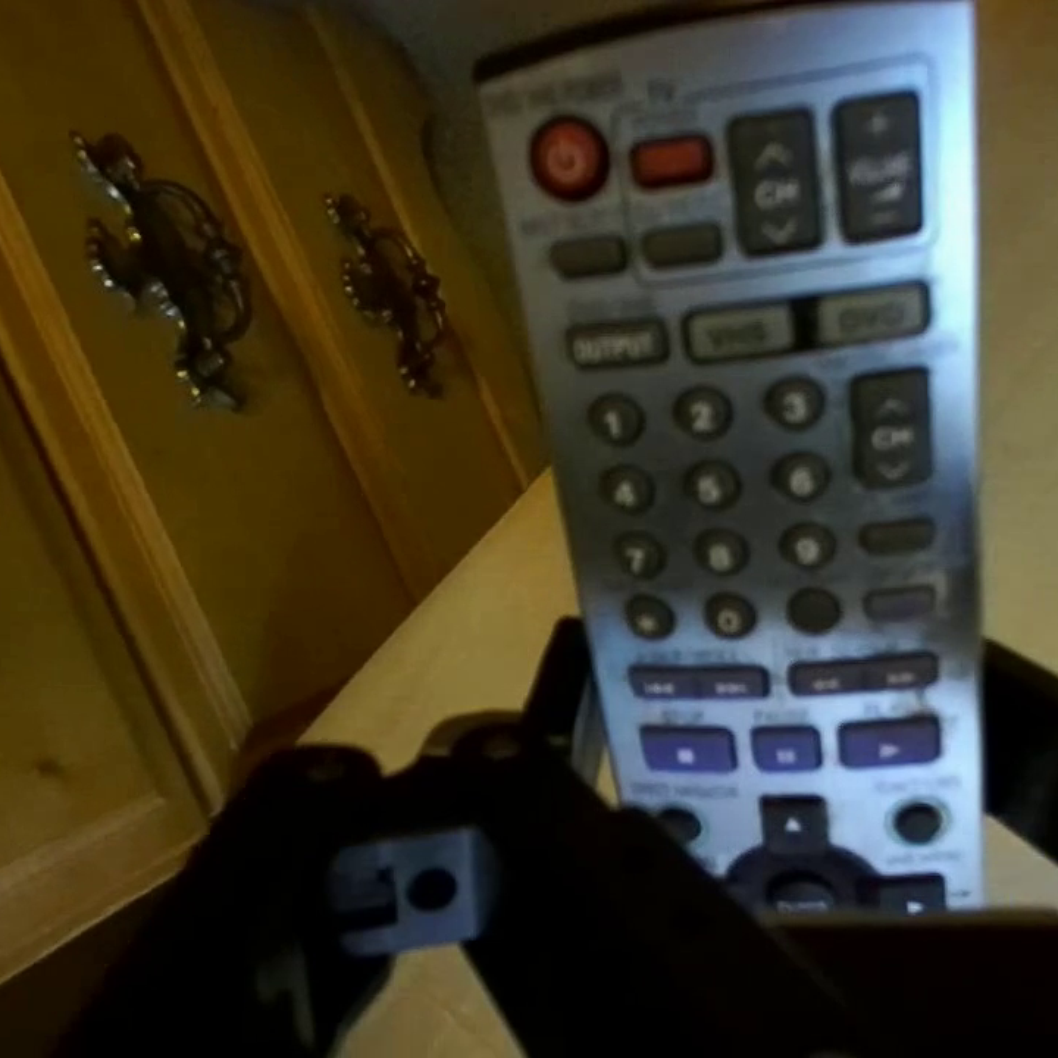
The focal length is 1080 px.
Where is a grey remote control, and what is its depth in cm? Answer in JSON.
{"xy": [751, 484], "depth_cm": 13.2}
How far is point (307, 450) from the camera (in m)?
0.425
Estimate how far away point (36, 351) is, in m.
0.325
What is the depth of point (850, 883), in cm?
15.4
